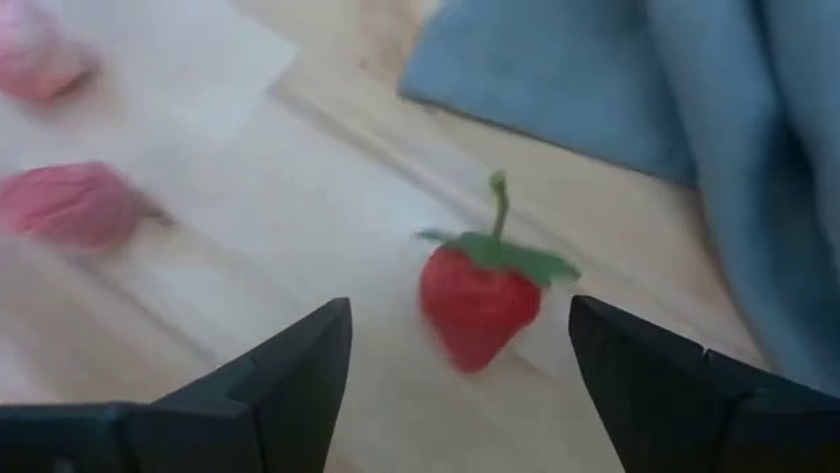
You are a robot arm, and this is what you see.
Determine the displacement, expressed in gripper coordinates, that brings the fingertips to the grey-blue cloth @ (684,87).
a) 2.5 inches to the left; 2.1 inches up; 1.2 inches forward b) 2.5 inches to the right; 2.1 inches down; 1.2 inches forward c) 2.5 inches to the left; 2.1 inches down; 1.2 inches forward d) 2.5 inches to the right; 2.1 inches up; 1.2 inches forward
d

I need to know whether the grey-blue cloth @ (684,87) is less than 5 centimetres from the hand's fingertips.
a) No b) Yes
a

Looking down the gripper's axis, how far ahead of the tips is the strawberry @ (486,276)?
0.4 inches.

